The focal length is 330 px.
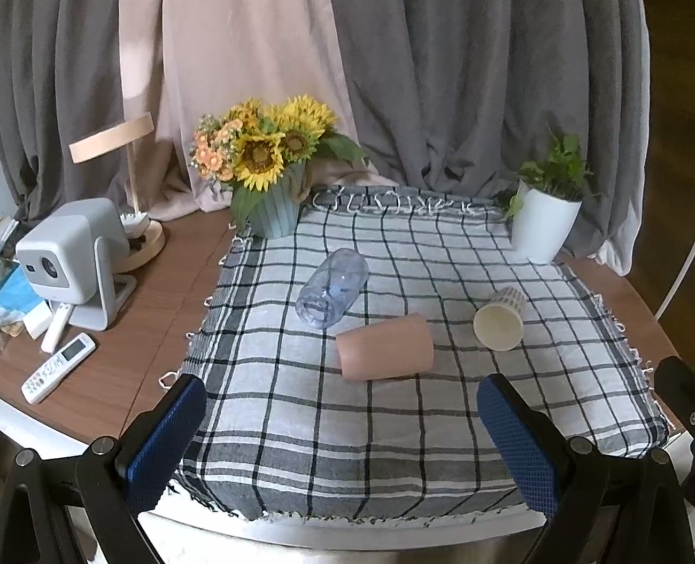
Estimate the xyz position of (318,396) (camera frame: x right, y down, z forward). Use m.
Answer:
(-0.035, 0.137, 0.377)

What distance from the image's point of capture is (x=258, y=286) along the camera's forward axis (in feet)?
1.749

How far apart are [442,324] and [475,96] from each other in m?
0.461

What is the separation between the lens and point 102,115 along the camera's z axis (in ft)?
1.943

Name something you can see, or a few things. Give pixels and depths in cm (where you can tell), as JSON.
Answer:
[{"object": "remote", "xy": [58, 367]}, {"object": "checked cloth", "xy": [399, 434], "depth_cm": 33.8}, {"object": "tabletop", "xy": [169, 306], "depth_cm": 49.6}, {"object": "pink cup", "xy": [386, 349], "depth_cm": 36.7}, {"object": "clear plastic cup", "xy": [332, 290]}, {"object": "projector", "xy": [73, 258], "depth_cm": 34.8}]

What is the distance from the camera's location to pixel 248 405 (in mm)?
360

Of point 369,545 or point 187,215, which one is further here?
point 187,215

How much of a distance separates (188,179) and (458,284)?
2.260ft

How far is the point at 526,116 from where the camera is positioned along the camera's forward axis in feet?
1.915

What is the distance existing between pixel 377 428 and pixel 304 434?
81mm

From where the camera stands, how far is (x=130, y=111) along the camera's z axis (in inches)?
22.18

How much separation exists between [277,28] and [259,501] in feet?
2.577

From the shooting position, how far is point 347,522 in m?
0.407

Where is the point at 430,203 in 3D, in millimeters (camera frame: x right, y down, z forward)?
(194, -184, 739)

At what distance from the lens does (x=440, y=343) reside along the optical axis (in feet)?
1.461

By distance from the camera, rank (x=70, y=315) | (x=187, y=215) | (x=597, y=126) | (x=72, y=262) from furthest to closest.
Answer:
(x=187, y=215), (x=597, y=126), (x=70, y=315), (x=72, y=262)

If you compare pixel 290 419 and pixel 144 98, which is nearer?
pixel 290 419

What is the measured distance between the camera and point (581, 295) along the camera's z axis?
0.527 metres
